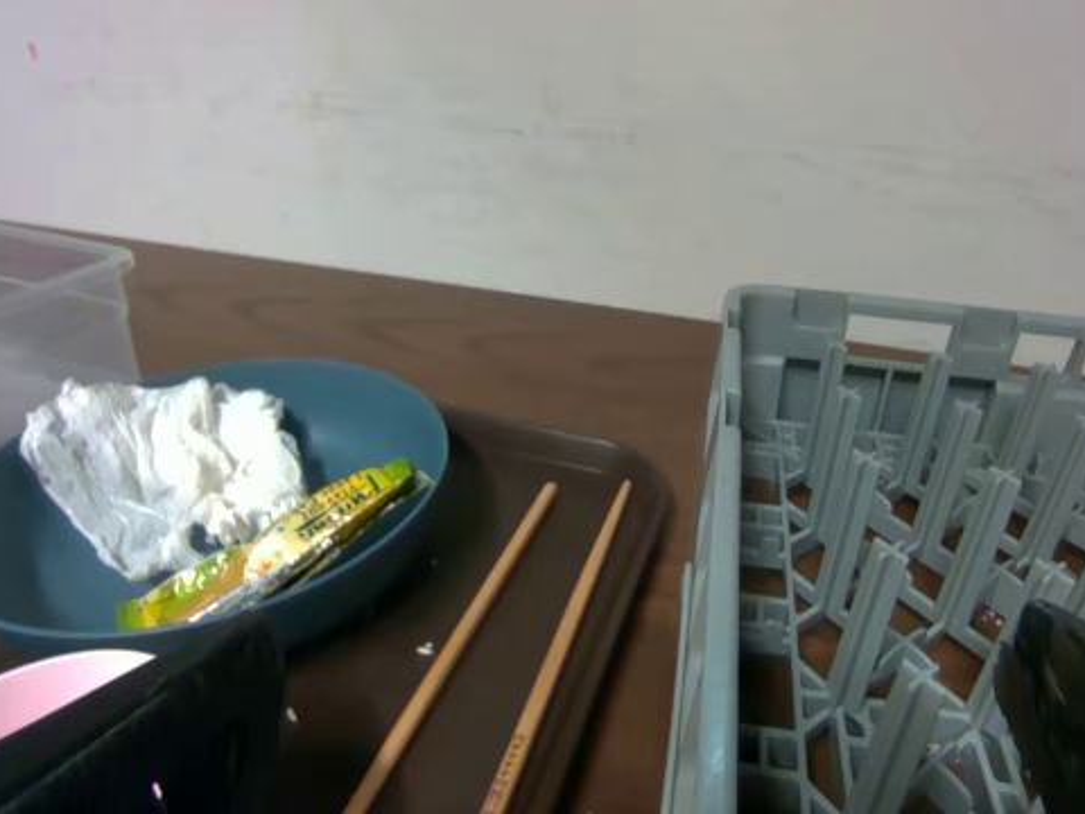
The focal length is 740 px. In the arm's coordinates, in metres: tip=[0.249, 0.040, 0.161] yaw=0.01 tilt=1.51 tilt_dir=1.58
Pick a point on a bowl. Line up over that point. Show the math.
Bowl: pixel (16, 573)
Where the gripper would land: below the image
Error right in the image ≈ -0.246 m
Error up in the image ≈ 0.160 m
Image right, in the arm's axes = (cos(yaw), sin(yaw)) = (cos(0.01), sin(0.01)) = (1.000, 0.010)
Image up, in the arm's axes = (-sin(yaw), cos(yaw)) = (-0.010, 1.000)
Move = error right * image right + error up * image up = -0.246 * (1.000, 0.010) + 0.160 * (-0.010, 1.000) = (-0.248, 0.158) m
New position = tip + move = (0.249, 0.040) + (-0.248, 0.158) = (0.001, 0.198) m
Distance to move = sqrt((-0.248)^2 + 0.158^2) = 0.294 m
Already lined up (within 0.02 m)? 0.294 >= 0.02, so no
